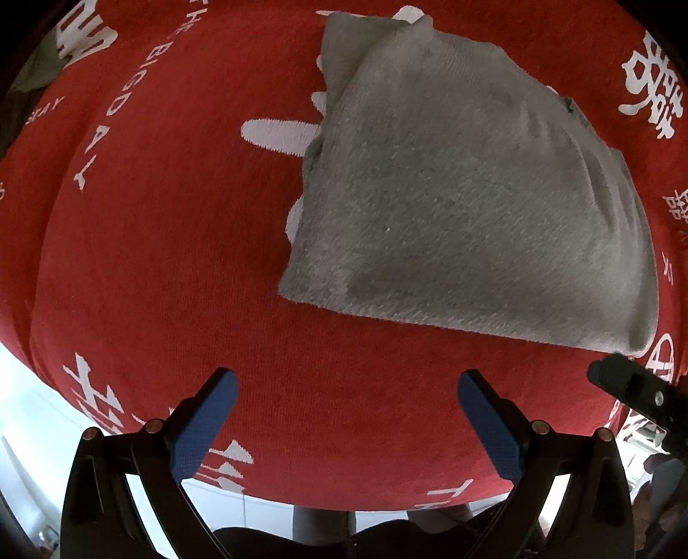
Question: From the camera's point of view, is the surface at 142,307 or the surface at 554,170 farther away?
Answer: The surface at 554,170

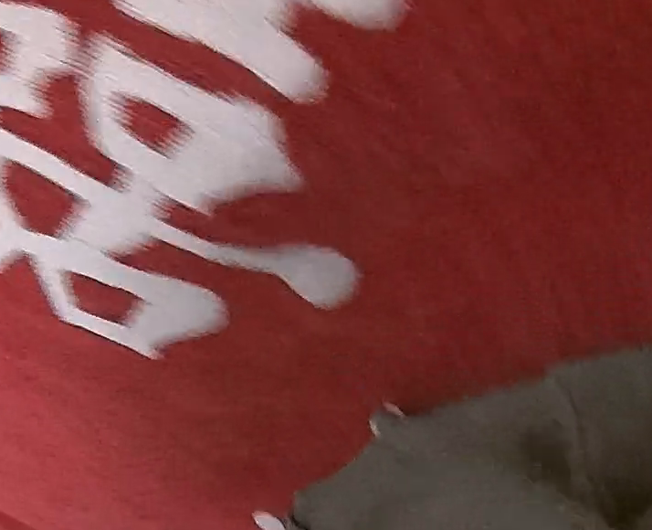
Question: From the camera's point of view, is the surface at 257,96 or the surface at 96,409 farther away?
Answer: The surface at 96,409

